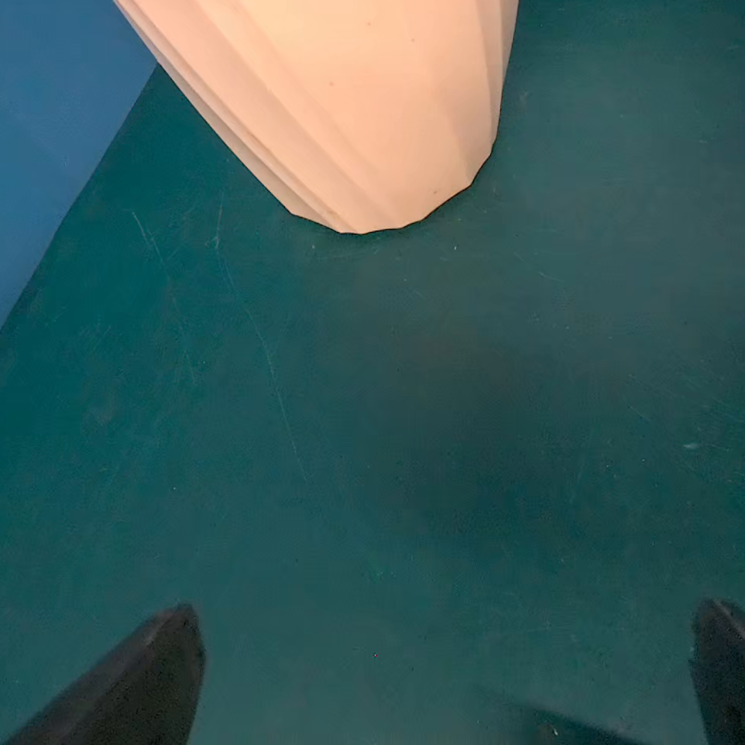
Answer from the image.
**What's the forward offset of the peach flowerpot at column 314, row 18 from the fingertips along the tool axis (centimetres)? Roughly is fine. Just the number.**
12

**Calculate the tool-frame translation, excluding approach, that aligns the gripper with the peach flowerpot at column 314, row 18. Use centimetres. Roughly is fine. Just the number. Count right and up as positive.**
[-4, 9]

